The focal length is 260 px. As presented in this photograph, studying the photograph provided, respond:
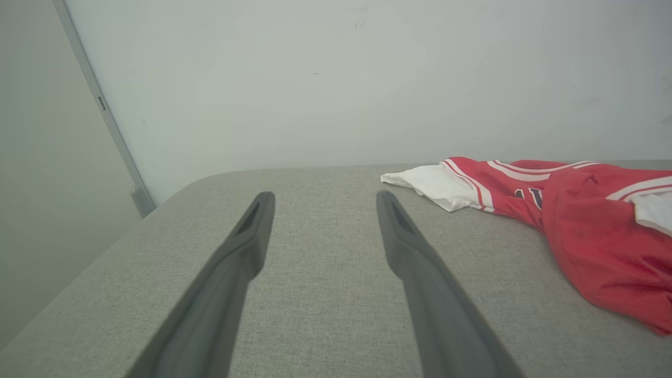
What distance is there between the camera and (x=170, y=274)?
0.287 m

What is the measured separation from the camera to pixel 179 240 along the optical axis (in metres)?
0.341

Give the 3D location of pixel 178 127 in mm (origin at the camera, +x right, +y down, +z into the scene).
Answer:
(-434, -152, 716)

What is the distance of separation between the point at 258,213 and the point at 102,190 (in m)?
0.855

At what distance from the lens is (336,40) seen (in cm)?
57.4

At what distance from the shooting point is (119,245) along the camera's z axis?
36.5 cm

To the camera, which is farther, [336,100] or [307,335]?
[336,100]

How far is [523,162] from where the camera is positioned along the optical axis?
38.2cm

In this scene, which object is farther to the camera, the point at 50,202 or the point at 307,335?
the point at 50,202

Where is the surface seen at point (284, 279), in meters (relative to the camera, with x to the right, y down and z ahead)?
(-0.050, 0.100, 0.263)

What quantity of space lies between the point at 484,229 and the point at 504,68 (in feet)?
1.509

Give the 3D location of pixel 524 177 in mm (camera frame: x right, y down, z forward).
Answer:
(271, -7, 356)

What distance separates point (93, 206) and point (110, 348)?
0.628 m

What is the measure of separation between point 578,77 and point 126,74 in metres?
1.105

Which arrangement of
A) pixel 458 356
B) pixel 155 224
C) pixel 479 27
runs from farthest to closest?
pixel 479 27 → pixel 155 224 → pixel 458 356

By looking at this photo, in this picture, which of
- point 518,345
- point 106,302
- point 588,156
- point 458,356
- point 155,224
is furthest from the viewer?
point 588,156

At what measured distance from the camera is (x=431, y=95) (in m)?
0.606

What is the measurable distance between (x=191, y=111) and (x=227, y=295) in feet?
2.456

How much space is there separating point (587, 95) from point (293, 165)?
0.740m

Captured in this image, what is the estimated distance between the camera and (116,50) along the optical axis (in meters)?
0.628

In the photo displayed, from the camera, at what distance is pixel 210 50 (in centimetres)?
60.9

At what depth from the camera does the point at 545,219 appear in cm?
25.9

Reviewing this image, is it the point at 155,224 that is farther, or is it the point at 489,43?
the point at 489,43
